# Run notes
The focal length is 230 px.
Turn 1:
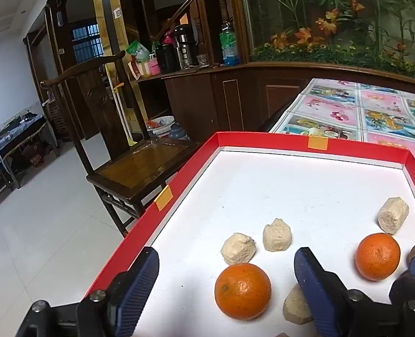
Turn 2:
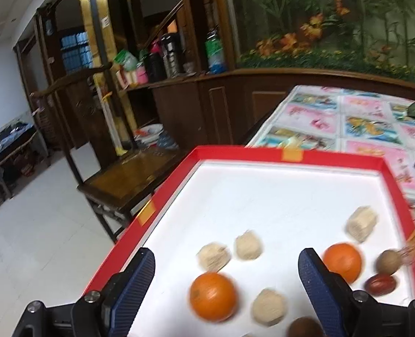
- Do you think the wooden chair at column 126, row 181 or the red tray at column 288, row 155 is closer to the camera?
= red tray
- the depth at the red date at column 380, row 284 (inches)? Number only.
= 4
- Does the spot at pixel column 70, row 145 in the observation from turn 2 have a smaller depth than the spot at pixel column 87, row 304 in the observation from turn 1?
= no
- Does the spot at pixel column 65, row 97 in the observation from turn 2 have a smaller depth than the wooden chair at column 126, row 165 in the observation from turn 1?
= no
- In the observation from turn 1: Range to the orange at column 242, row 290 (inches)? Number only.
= 4
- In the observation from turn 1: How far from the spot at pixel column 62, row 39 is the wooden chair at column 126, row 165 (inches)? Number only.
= 122
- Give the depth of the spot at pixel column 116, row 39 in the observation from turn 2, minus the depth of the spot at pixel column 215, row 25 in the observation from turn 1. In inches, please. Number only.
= 10
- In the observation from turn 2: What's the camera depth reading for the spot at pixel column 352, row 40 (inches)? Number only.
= 40
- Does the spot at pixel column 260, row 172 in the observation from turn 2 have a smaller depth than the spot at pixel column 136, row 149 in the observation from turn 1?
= yes
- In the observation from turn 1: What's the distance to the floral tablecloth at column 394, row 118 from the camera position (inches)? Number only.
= 14
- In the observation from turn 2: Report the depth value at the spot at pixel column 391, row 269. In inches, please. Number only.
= 5
